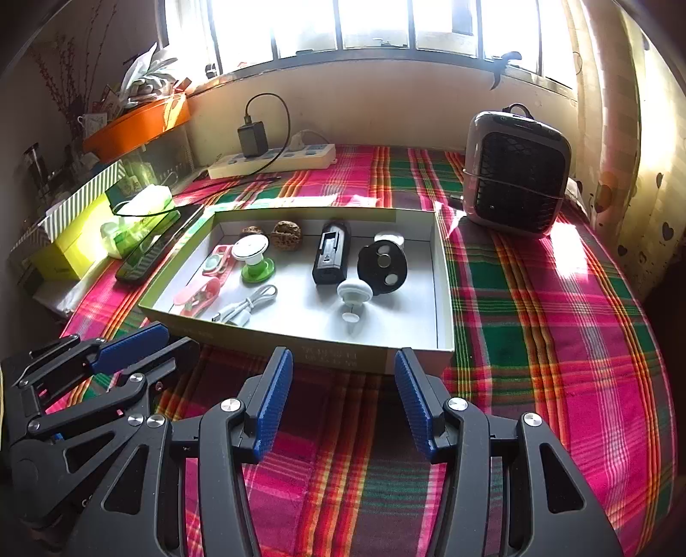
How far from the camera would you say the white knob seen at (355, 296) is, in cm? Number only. 18.7
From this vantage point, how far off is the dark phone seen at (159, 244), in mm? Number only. 290
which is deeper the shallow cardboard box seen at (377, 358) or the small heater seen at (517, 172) small heater
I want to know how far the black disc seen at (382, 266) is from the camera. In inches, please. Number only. 7.8
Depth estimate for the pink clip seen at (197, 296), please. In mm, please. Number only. 202
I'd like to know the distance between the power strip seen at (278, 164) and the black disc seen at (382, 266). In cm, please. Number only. 32.6
